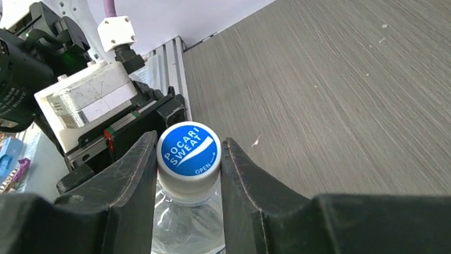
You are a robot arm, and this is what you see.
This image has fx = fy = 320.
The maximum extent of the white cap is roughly 0.033 m.
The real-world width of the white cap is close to 0.021 m.
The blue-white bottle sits 0.145 m from the camera.
